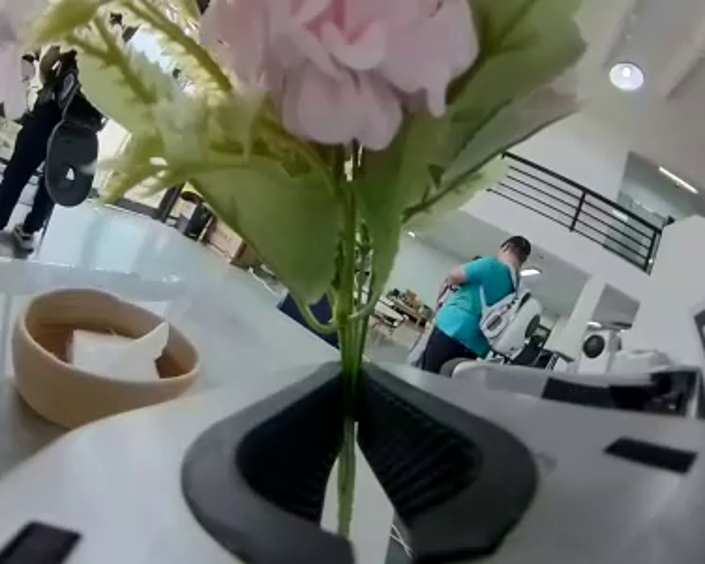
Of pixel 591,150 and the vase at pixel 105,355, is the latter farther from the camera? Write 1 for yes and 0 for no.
0

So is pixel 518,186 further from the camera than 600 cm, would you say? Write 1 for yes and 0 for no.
0

